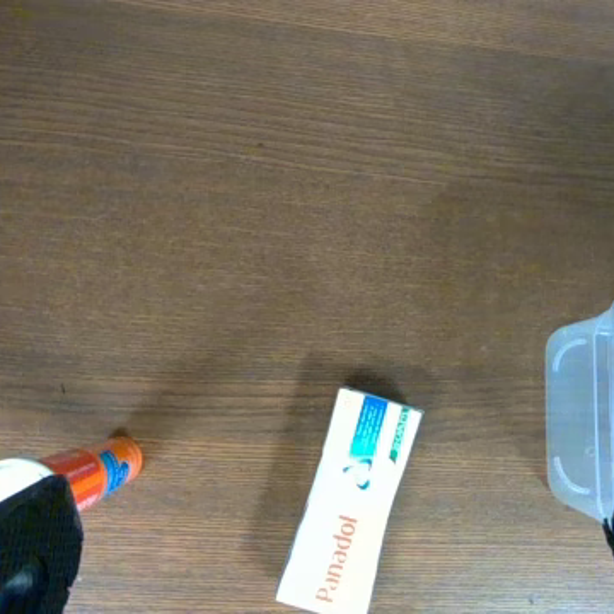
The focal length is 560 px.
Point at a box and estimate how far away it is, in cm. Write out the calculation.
Position in the image: (328, 577)
Endpoints: (310, 494), (387, 517)
Size in pixels = √((387 - 310)² + (517 - 494)²) = 80 px
Actual size ≈ 4.5 cm
Distance from the camera = focal length · actual size / size in pixels = 560 · 4.5 / 80 = 31.5 cm
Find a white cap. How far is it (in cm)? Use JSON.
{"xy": [2, 478], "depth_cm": 19.1}
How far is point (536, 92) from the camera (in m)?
0.397
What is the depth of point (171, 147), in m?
0.358
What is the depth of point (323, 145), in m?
0.371
